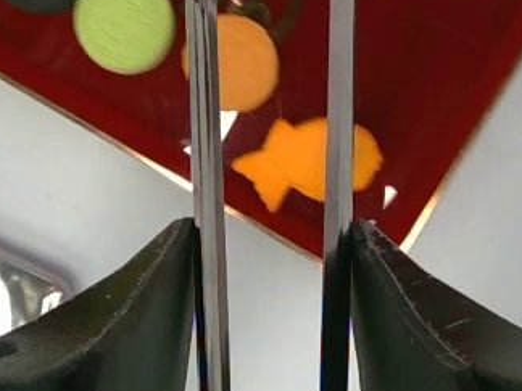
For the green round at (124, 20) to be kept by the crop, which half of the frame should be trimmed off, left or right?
right
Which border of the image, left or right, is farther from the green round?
right
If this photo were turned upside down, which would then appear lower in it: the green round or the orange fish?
the green round
